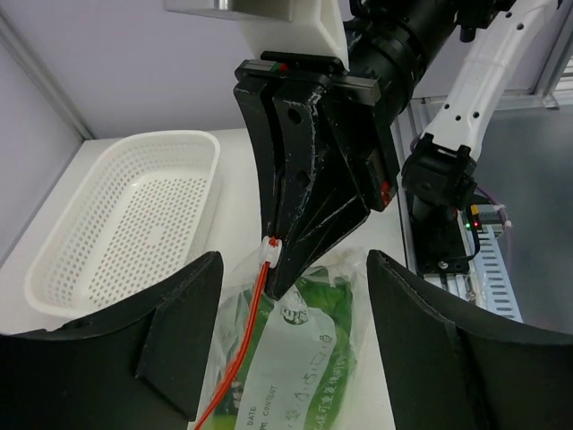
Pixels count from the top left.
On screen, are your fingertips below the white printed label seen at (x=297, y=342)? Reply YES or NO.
NO
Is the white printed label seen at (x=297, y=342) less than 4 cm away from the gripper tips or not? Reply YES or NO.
NO
